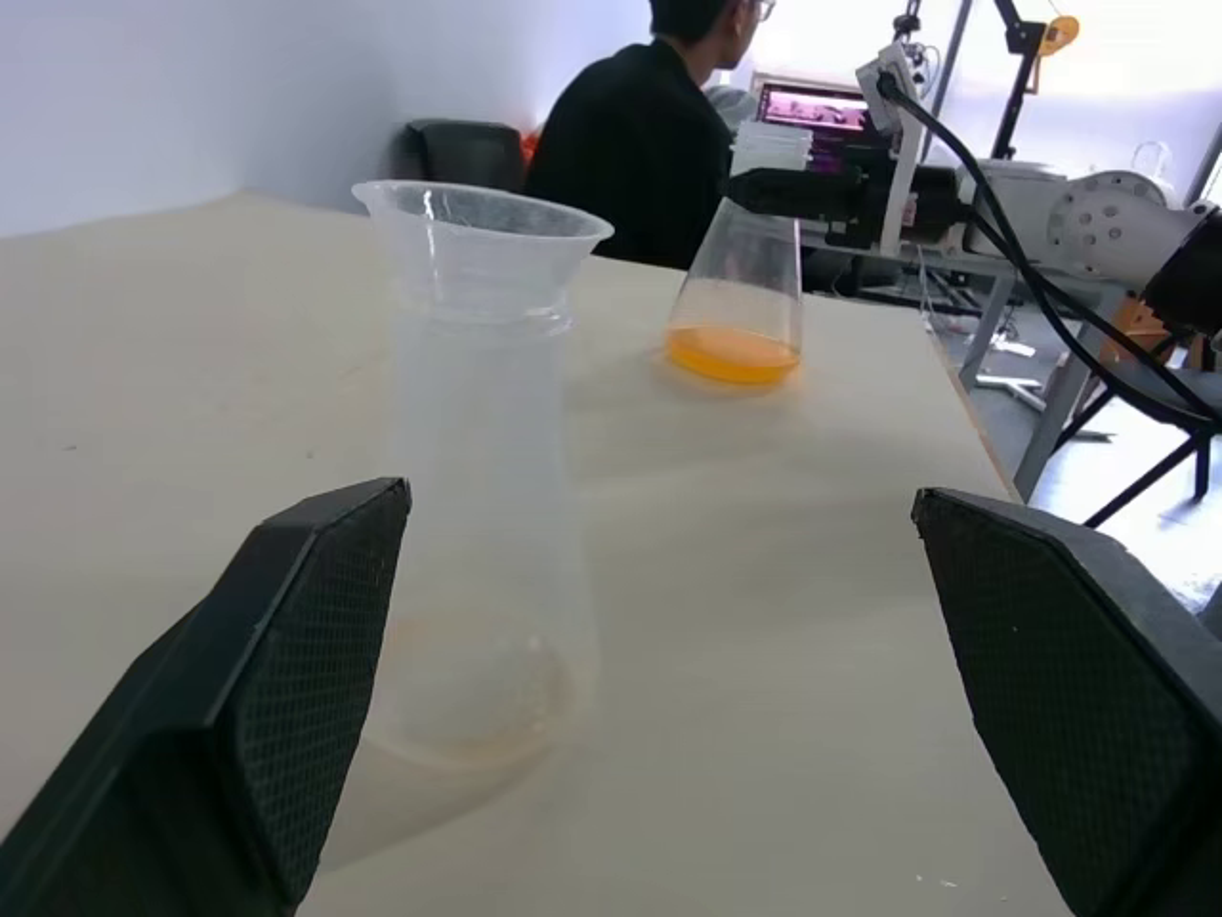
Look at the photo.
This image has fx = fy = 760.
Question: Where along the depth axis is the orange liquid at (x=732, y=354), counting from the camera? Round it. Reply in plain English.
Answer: Around 0.47 m.

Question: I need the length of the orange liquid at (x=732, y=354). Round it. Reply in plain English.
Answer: 0.08 m, roughly.

